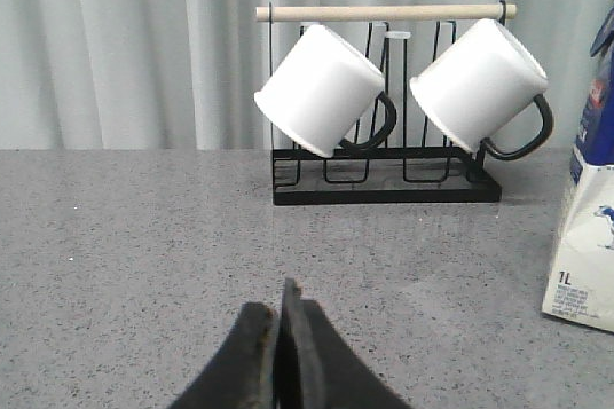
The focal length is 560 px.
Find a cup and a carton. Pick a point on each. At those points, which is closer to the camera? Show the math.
Cup: pixel (325, 81), depth ≈ 48.0 cm
Carton: pixel (595, 275), depth ≈ 36.2 cm
Comparison: 36.2 < 48.0
Answer: carton
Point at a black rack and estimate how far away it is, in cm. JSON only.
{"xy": [425, 172], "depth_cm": 61.5}
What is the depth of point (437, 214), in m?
0.543
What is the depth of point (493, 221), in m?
0.529
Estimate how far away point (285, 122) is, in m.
0.497
